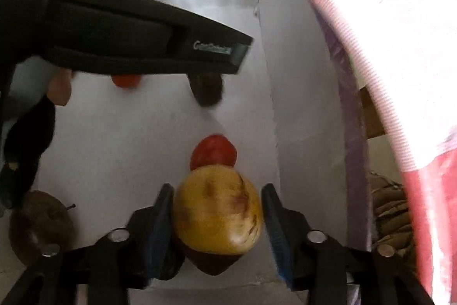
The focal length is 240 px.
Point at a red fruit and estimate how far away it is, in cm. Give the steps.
Location: (214, 151)
Edges: (192, 153), (235, 149)
Size in the image = √((235 - 192)² + (153 - 149)²) = 43 px
Real size ≈ 3.4 cm
Depth = focal length × real size / size in the image = 240 × 3.4 / 43 = 19.0 cm
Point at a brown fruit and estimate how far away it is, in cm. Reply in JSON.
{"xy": [39, 226], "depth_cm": 13.6}
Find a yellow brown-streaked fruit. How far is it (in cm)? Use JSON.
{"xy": [218, 216], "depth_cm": 9.2}
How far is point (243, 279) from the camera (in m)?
0.17
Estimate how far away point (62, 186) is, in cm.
19.1
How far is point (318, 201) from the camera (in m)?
0.13
